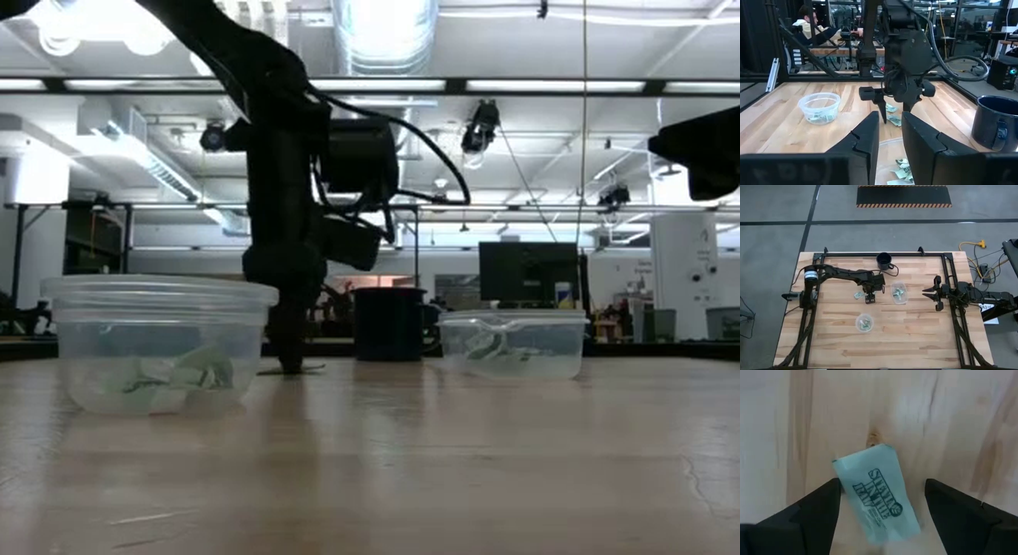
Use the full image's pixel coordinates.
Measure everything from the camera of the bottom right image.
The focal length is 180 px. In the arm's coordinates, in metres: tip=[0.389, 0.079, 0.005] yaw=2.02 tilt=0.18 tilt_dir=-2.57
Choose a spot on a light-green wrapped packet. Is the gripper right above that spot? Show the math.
Light-green wrapped packet: at (878, 494)
Where the gripper would land: (884, 486)
Offset right in the picture ≈ -0.004 m
Offset up in the picture ≈ -0.006 m
Picture right, in the arm's axes = (cos(yaw), sin(yaw)) = (cos(2.02), sin(2.02)) = (-0.434, 0.901)
Picture up, in the arm's axes = (-sin(yaw), cos(yaw)) = (-0.901, -0.434)
Move = offset right · picture right + offset up · picture up = -0.004 · (-0.434, 0.901) + (-0.006) · (-0.901, -0.434) = (0.007, -0.001) m
Target = tip + move = (0.389, 0.079) + (0.007, -0.001) = (0.396, 0.078) m
Distance to move = √(0.007² + (-0.001)²) = 0.007 m
Lined up (within 0.02 m)? 0.007 < 0.02, so yes
